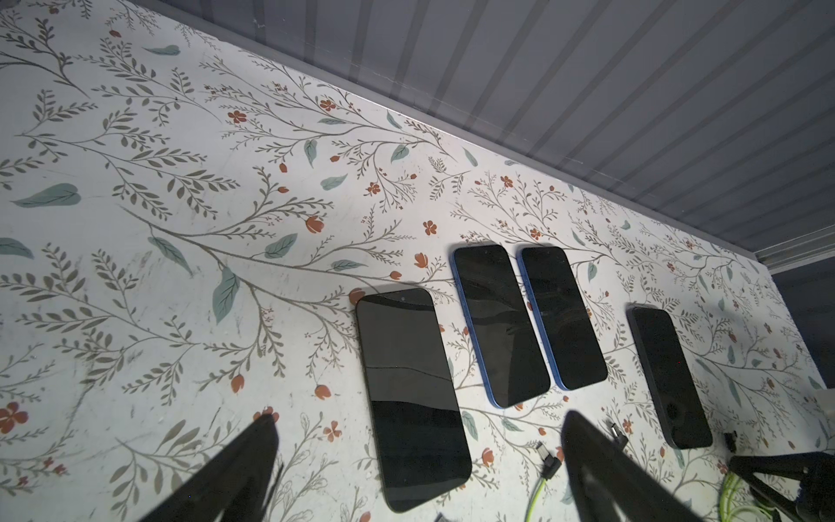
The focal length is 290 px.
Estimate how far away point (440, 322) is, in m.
0.273
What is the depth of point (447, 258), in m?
0.305
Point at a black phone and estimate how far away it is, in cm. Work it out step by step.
Position in the image: (415, 416)
Opposite edges: (370, 406), (454, 392)
Size in pixels = √((454 - 370)² + (406 - 392)²) = 85 px
Actual size ≈ 7.1 cm
Distance from the camera = focal length · actual size / size in pixels = 290 · 7.1 / 85 = 24.2 cm
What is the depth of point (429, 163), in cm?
35.1
